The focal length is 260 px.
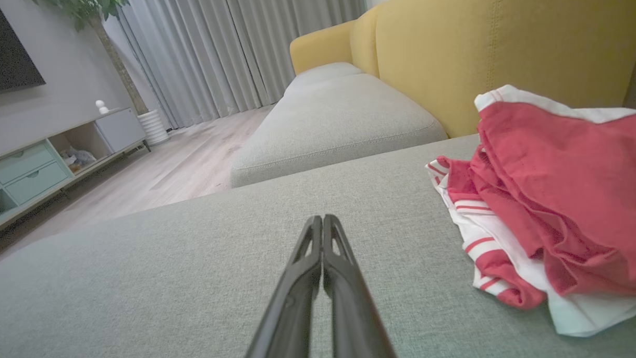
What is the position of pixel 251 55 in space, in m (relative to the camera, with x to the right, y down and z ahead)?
(-0.837, -1.554, 3.387)

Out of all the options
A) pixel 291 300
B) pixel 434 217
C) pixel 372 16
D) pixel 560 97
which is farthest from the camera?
pixel 372 16

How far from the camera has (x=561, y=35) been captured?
16.98 inches

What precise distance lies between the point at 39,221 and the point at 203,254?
235.8 centimetres

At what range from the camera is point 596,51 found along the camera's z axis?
43.9 cm

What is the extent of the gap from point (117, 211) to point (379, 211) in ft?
5.88

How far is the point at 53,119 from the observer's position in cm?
219.7

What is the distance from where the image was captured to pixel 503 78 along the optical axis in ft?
1.57

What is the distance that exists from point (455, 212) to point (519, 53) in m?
0.41

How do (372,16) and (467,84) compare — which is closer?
(467,84)

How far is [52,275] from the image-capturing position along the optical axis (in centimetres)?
31.2

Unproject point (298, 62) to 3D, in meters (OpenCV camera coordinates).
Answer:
(-0.207, -1.225, 2.848)

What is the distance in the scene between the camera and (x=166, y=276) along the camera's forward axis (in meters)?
0.25

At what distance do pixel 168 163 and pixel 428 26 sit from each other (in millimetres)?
2181

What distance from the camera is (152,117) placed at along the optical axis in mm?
2983

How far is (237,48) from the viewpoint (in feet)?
11.02

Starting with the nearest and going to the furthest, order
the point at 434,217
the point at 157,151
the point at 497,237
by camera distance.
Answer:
the point at 497,237 < the point at 434,217 < the point at 157,151

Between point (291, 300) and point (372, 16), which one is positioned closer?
point (291, 300)

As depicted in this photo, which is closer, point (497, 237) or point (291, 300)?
point (291, 300)

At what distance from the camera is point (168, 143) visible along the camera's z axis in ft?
9.69

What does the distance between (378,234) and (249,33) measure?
3.67 meters

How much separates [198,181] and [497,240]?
1.70 m

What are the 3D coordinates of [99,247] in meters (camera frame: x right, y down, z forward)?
(-0.309, 0.096, 0.349)
